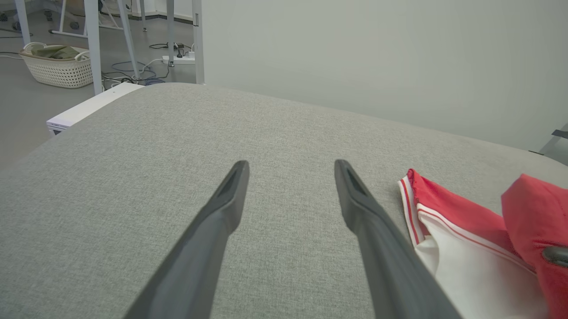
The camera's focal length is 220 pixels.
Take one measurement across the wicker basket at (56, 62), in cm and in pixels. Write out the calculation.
True span ≈ 19.8 cm
Endpoints: (54, 86), (58, 45)
Span in pixels = √((58 − 54)² + (86 − 45)²) = 41 px
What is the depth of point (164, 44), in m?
1.909
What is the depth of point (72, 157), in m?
0.253
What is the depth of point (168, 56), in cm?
158.3
